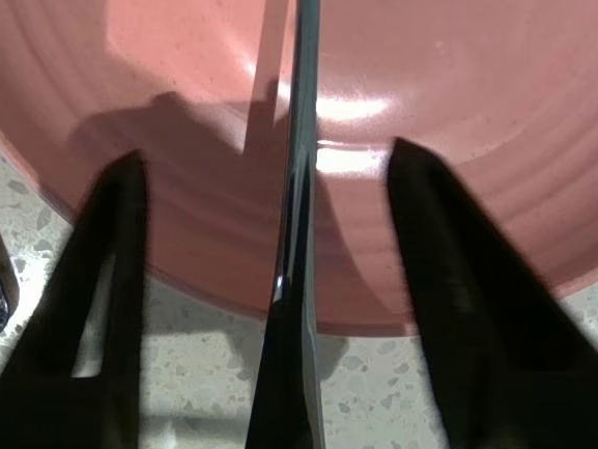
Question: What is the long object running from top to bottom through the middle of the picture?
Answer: It is a thin, shiny, dark metallic strip that looks like a utensil handle.

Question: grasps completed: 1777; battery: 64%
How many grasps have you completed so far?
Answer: I have completed 1777 grasps.

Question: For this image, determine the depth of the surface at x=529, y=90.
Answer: From where the picture was taken, the surface at x=529, y=90 is about 17.4 cm away.

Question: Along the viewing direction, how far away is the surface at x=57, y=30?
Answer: From the look of it, the surface at x=57, y=30 is 14.3 cm from the camera.

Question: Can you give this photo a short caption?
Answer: Shiny metal strip over a pink dish

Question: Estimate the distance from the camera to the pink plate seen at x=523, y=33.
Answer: From where the picture was taken, the pink plate seen at x=523, y=33 is about 17.2 cm away.

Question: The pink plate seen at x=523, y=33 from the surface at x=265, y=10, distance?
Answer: Between the pink plate seen at x=523, y=33 and the surface at x=265, y=10, the distance is 6.4 cm.

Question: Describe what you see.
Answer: A slim, shiny metallic object extends between two blurry black gripper fingers over a glossy pink dish on a pale speckled surface.

